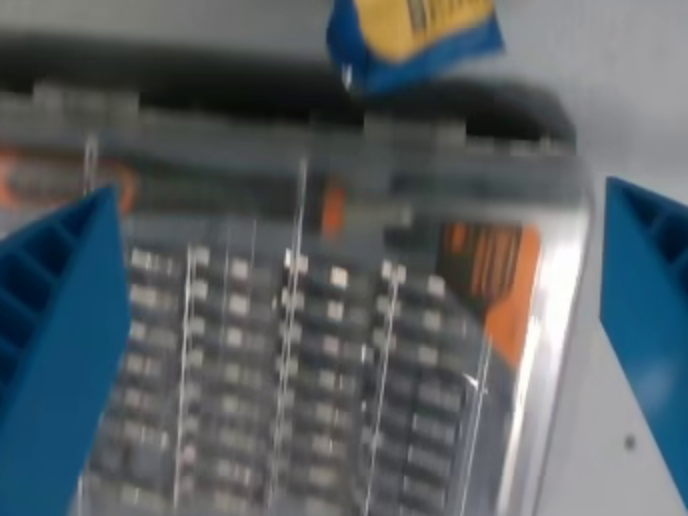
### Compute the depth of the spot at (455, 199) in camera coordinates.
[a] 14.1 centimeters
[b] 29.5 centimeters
[b]

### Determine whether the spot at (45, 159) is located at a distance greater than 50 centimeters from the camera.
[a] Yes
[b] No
[b]

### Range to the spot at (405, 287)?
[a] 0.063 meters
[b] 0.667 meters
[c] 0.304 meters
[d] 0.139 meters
[c]

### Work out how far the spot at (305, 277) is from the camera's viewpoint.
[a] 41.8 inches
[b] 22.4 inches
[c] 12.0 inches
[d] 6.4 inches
[c]

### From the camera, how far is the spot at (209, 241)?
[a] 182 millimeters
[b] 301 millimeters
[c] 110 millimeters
[b]

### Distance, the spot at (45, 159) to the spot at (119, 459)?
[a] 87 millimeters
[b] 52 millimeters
[a]

